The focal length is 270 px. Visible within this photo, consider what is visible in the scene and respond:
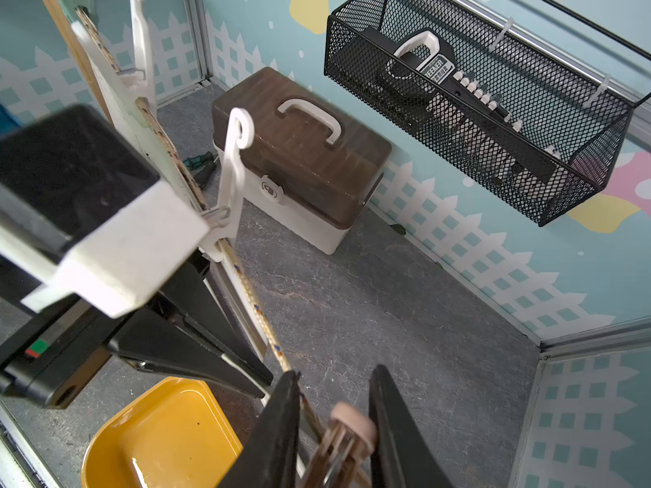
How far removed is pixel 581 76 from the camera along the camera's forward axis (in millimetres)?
333

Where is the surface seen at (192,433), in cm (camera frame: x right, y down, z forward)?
(-21.2, 28.1, 44.7)

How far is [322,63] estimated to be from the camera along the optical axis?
0.60m

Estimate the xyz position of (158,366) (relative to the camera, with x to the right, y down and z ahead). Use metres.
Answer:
(-0.090, 0.061, 0.150)

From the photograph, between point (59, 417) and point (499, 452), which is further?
point (499, 452)

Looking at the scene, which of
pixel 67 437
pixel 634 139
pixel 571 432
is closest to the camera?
pixel 634 139

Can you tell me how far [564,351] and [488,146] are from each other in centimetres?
55.4

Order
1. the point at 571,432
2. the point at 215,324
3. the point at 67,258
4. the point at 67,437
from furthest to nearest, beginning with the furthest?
the point at 571,432
the point at 67,437
the point at 215,324
the point at 67,258

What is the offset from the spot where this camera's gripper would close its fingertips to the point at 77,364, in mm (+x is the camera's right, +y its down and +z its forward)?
(-111, 1, 26)

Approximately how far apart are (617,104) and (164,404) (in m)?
0.75

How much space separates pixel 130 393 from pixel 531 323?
858 millimetres

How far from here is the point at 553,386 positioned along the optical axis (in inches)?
23.82

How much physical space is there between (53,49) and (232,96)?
0.42 m

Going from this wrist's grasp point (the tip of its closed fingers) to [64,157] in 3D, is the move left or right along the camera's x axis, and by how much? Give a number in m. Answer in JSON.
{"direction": "left", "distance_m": 0.069}

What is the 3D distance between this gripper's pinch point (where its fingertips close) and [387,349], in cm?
51.7

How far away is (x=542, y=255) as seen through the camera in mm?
551

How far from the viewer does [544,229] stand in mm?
516

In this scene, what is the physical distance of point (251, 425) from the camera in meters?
0.47

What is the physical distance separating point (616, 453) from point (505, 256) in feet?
1.10

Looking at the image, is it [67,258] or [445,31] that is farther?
[445,31]

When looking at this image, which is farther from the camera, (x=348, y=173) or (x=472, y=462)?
(x=472, y=462)

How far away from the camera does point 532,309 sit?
2.122 feet

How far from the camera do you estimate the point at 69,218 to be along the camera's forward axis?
6.7 centimetres

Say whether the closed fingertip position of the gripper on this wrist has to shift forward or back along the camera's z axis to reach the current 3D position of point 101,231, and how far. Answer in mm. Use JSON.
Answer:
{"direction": "back", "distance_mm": 27}

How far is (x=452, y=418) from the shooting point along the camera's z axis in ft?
1.77

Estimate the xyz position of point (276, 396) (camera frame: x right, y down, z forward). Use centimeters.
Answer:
(-1.5, 4.2, 8.3)

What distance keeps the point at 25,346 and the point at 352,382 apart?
1.621 ft
